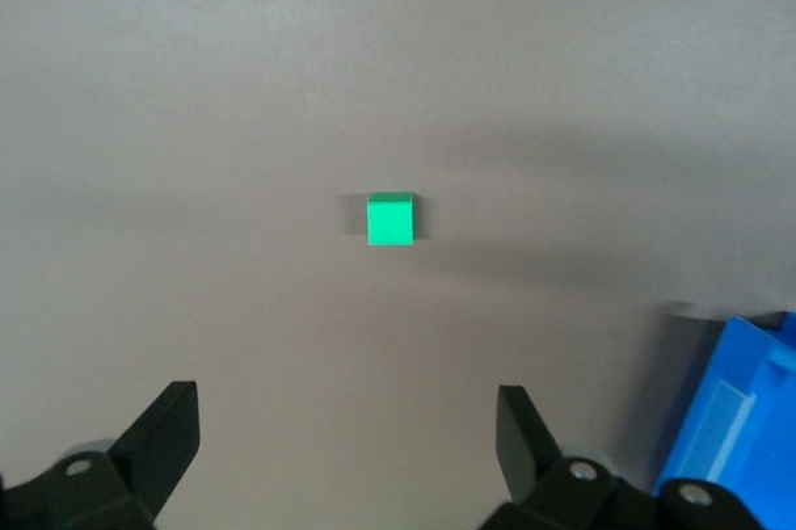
hand-cam up/down offset from the tool axis to the blue bin near (736, 442) (cm):
down 11.8
the green cube near (390, 209) position wrt fingertips (cm):
right 1.7, up 5.4, forward 22.8
sideways alignment to the blue bin near (736, 442) (cm):
right 27.5
the blue bin near (736, 442) offset from the jaw tips along pointing direction (cm):
20.2
